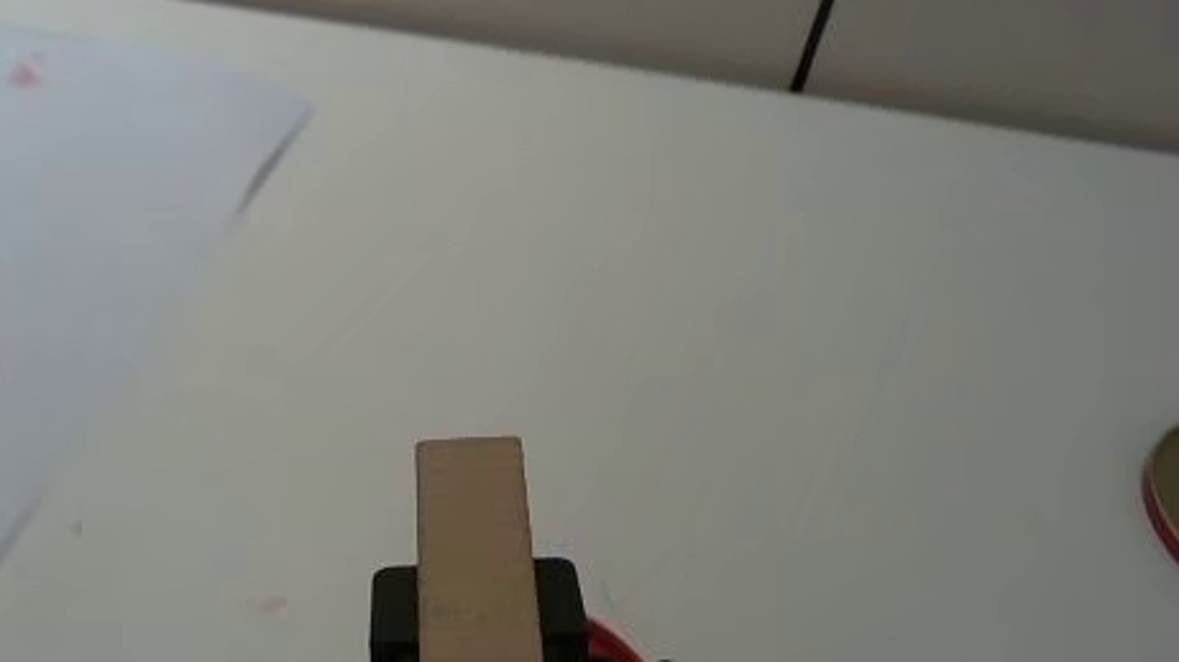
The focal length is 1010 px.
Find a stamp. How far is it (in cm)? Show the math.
Location: (471, 550)
Edge pixels: (416, 607), (536, 600)
Apparent size = sqrt((536 - 416)^2 + (607 - 600)^2) = 120 px
Physical size: about 1.9 cm
Depth = focal length * physical size / apparent size = 1010 * 1.9 / 120 = 16.0 cm
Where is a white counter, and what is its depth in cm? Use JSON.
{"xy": [730, 313], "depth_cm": 27.7}
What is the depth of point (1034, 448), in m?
0.253
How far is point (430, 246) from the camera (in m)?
0.288
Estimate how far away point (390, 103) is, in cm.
32.8
